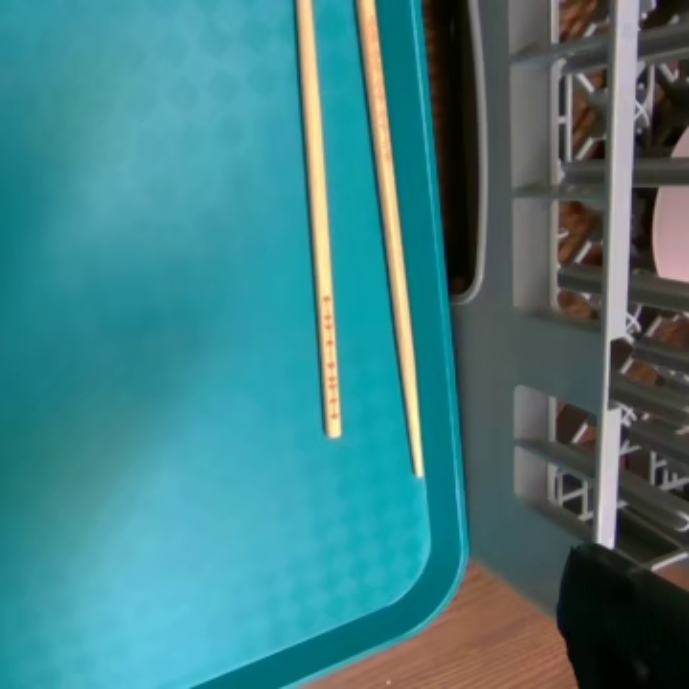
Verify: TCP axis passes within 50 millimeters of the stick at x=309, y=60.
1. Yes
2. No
2. No
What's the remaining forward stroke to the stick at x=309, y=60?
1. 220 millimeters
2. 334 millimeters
1. 220 millimeters
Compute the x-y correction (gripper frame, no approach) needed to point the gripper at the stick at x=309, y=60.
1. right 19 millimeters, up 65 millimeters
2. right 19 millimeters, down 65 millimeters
1. right 19 millimeters, up 65 millimeters
